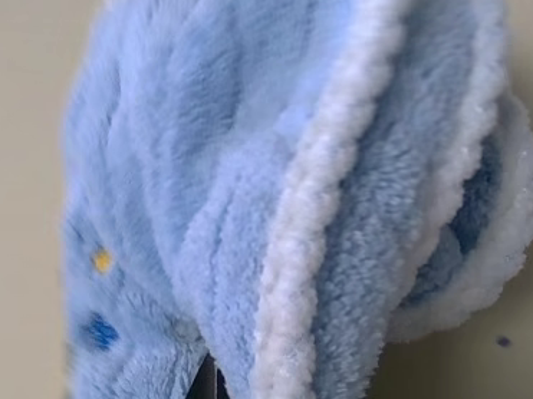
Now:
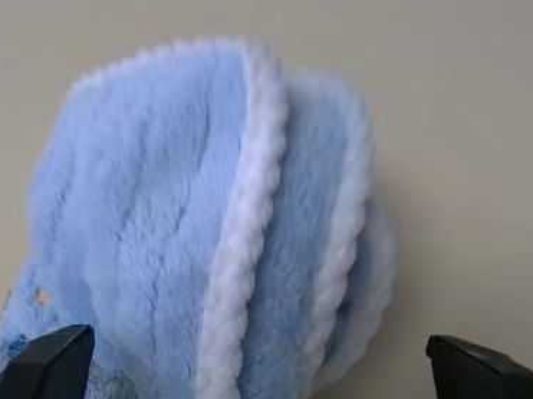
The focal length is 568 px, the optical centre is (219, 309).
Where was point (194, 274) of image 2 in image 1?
moved
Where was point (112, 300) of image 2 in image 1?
moved
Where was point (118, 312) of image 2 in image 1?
moved
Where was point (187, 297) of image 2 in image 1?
moved
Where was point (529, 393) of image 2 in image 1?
on the gripper
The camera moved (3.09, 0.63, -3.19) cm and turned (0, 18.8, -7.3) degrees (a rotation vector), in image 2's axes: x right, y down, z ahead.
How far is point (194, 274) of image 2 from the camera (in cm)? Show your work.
Match in image 1: it moved, so can't triangulate
Depth by eye ≈ 11.7 cm
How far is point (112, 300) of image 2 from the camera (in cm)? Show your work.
Match in image 1: it moved, so can't triangulate
Depth by eye ≈ 12.8 cm
